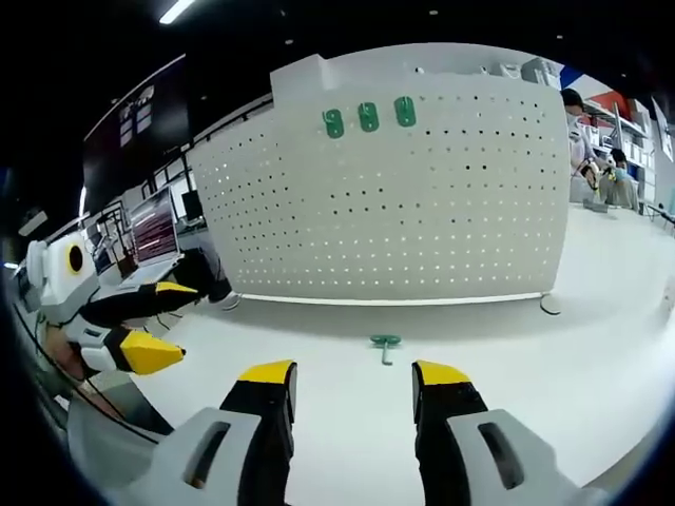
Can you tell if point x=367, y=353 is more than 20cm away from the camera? yes
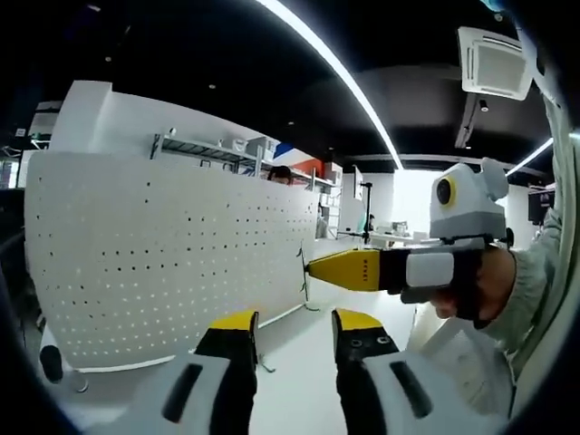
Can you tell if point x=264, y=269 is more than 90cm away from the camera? no
